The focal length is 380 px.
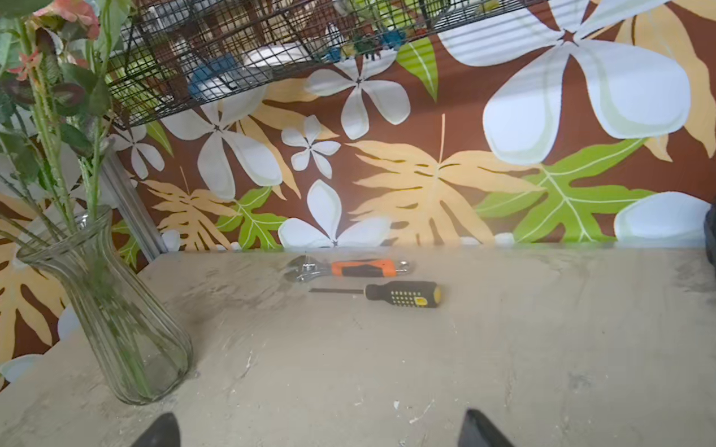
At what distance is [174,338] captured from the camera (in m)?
0.471

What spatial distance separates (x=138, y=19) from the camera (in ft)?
1.680

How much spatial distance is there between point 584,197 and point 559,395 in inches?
9.61

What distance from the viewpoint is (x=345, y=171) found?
23.02 inches

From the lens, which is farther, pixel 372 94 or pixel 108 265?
pixel 372 94

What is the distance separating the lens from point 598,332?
1.229 feet

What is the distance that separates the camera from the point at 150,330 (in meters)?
0.444

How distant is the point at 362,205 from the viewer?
60.6 centimetres

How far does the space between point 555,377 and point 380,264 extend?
23.6 cm

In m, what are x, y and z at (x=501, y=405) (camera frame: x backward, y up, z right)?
(-0.339, -0.143, 0.118)

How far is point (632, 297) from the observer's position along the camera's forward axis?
399 mm

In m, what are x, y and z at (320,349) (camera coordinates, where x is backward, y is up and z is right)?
(-0.446, -0.137, -0.046)

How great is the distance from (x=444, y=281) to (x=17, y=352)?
733 mm

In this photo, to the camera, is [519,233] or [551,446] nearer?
[551,446]

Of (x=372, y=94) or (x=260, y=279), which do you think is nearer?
(x=372, y=94)

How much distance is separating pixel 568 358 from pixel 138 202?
821 millimetres

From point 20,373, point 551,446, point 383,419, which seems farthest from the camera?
point 20,373

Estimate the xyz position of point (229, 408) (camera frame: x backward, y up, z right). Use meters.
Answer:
(-0.406, -0.189, -0.143)

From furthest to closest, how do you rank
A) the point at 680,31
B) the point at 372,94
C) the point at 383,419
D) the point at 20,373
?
the point at 20,373
the point at 372,94
the point at 680,31
the point at 383,419

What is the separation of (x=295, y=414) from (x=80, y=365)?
400 millimetres

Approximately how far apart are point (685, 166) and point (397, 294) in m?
0.323

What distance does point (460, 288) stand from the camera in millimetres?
471

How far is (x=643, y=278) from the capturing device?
1.358 feet
